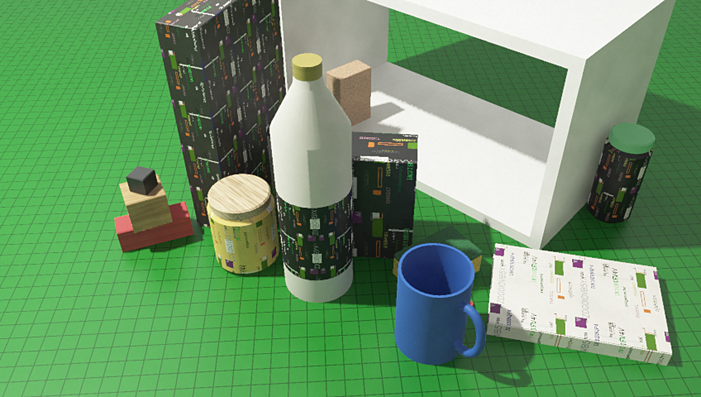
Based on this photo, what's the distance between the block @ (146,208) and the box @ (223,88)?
19.0 centimeters
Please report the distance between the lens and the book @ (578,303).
76.9 centimeters
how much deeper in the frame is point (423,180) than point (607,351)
23.3 centimeters
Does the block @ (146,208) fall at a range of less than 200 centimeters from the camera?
Yes
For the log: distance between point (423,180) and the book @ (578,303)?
29.8 centimeters
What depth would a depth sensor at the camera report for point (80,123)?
113.0 centimeters
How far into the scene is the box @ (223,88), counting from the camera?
79.1 centimeters
